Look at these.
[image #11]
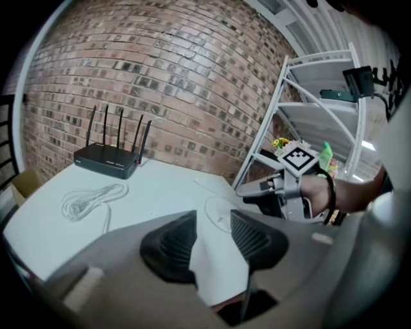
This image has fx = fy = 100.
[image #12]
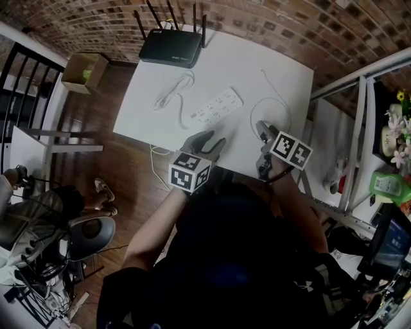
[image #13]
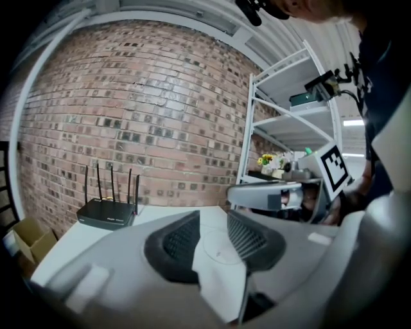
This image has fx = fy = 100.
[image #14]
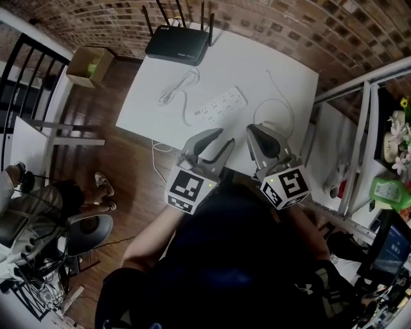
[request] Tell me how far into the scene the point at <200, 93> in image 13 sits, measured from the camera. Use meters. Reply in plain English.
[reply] Relative to the camera, the point at <200, 93> in image 13 sits at a depth of 0.570 meters.
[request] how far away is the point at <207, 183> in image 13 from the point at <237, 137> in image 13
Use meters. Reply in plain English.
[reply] The 3D distance between the point at <237, 137> in image 13 and the point at <207, 183> in image 13 comes to 0.419 meters.
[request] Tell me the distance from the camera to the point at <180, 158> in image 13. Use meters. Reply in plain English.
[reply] Along the camera's viewing axis, the point at <180, 158> in image 13 is 0.569 meters out.
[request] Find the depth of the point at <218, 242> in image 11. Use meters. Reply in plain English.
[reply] The point at <218, 242> in image 11 sits 0.223 meters from the camera.
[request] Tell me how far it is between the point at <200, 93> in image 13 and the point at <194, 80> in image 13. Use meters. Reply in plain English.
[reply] The point at <194, 80> in image 13 lies at a distance from the point at <200, 93> in image 13 of about 0.108 meters.
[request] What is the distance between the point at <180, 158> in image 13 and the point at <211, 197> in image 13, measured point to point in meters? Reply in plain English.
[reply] The actual distance between the point at <180, 158> in image 13 and the point at <211, 197> in image 13 is close to 0.357 meters.
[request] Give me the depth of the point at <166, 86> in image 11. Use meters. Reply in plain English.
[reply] The distance from the camera to the point at <166, 86> in image 11 is 0.394 meters.
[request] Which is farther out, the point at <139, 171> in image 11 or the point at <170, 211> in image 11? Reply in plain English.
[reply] Comparing the point at <170, 211> in image 11 and the point at <139, 171> in image 11, the more distant object is the point at <139, 171> in image 11.
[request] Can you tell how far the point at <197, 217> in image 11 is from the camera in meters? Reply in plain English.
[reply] The camera is separated from the point at <197, 217> in image 11 by 0.284 meters.
